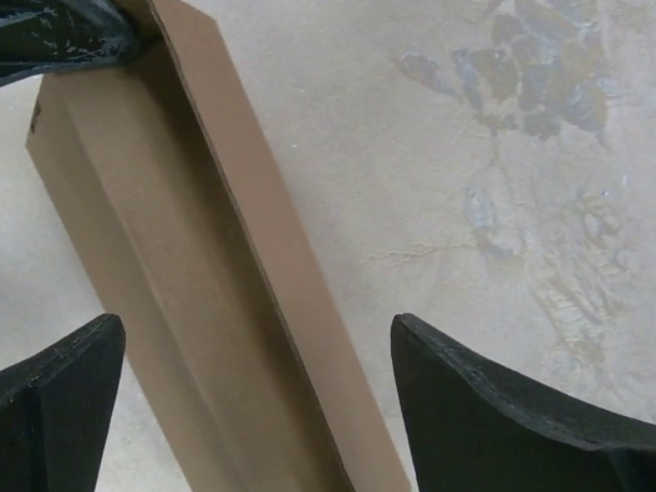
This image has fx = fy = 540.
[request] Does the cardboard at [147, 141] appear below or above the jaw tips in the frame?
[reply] Above.
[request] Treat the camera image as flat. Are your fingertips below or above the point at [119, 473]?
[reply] Above.
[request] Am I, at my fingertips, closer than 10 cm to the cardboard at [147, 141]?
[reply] Yes.
